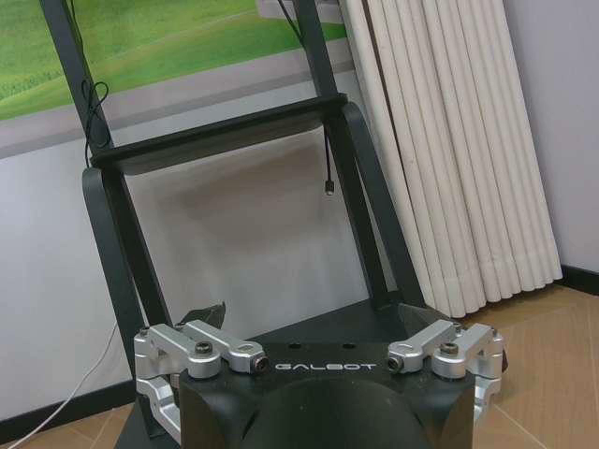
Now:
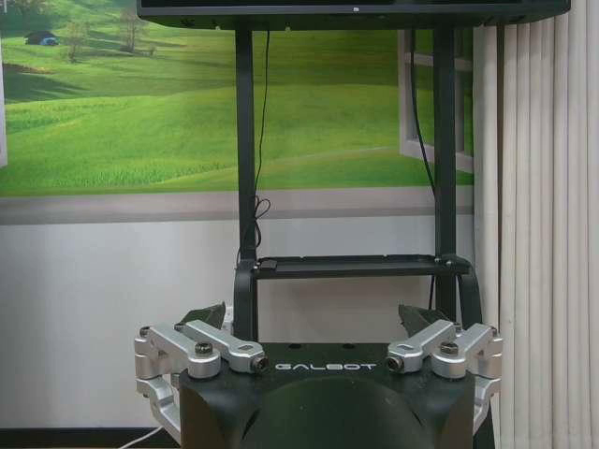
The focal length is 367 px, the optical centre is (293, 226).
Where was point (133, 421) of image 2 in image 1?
[38, 400]
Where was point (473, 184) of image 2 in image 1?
[346, 35]
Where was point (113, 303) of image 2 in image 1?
out of view
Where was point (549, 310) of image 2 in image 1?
[448, 140]
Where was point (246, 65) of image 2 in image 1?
out of view
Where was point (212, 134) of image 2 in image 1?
[29, 36]
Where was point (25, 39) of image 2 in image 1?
out of view
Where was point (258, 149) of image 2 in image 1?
[94, 44]
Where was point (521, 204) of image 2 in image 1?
[394, 32]
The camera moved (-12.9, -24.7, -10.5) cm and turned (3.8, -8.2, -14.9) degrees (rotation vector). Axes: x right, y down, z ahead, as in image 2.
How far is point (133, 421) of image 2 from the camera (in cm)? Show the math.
Same point in image 1: (38, 400)
Lens distortion: small
With the camera's turn undone = (38, 400) rotated by (-3.8, 8.2, 14.9) degrees = (68, 352)
Shift in y = 352 - 421 = -69 px
Pixels from centre = 352 - 226 = 126 px
Depth = (focal length * move down - pixels from centre * move ahead) / shift = (367 * (-24.7) - 126 * (-10.5)) / (-69) = (-9064.9 - (-1323)) / (-69) = -7741.9 / (-69) = 112.2 cm
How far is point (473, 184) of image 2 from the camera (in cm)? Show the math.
Same point in image 1: (346, 35)
Lens distortion: small
With the camera's turn undone = (346, 35) rotated by (-3.8, 8.2, 14.9) degrees = (444, 85)
Shift in y = 85 - 184 = -99 px
Pixels from centre = 85 - 226 = -141 px
Depth = (focal length * move down - pixels from centre * move ahead) / shift = (367 * (-24.7) - (-141) * (-10.5)) / (-99) = (-9064.9 - 1480.5) / (-99) = -10545.4 / (-99) = 106.5 cm
